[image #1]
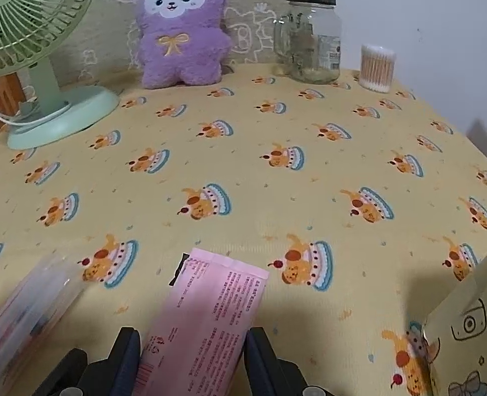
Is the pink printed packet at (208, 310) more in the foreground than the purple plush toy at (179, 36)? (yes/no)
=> Yes
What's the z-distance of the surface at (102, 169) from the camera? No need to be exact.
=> About 25 cm.
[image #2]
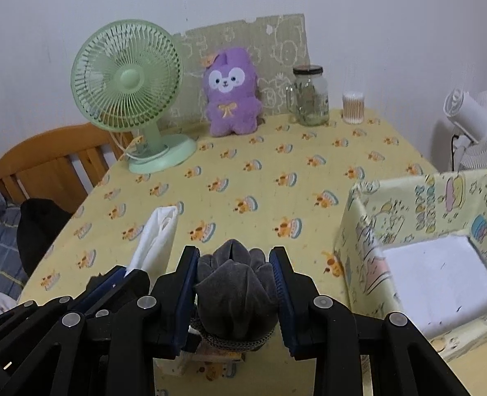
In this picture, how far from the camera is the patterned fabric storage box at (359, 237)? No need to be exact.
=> Around 18 cm.
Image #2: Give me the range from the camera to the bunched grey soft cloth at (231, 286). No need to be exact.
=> About 10 cm from the camera.
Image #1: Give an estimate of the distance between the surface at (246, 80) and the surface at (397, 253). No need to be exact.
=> Roughly 35 cm in a straight line.
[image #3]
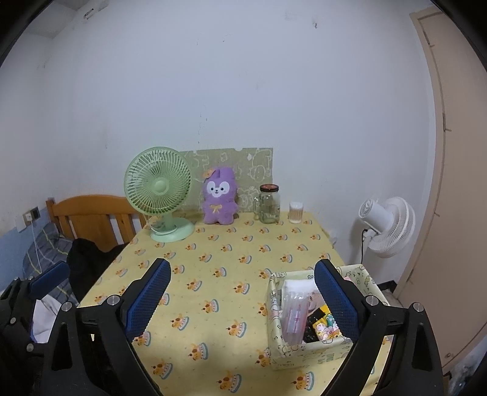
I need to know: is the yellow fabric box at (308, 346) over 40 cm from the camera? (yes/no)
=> No
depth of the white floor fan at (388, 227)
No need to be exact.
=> 62 cm or so.
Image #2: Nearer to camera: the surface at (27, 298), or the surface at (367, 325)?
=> The surface at (367, 325) is closer.
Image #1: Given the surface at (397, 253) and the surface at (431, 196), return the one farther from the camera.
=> I'd go with the surface at (431, 196).
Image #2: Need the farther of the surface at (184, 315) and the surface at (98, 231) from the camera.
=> The surface at (98, 231) is farther.
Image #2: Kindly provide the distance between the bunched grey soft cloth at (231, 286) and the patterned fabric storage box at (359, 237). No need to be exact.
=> Roughly 12 cm.
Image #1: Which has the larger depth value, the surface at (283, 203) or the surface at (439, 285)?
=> The surface at (283, 203), it's more distant.
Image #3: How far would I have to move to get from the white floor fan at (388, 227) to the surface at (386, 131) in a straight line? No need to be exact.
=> About 47 cm apart.
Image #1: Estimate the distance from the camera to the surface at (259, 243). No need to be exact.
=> 18 cm from the camera.
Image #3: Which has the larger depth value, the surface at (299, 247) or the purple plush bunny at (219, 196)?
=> The purple plush bunny at (219, 196) is further.
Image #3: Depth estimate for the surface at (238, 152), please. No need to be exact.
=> Somewhere near 73 cm.
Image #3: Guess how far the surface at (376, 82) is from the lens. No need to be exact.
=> It's about 57 cm away.
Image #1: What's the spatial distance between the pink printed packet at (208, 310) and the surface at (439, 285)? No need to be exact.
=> I get 14 cm.
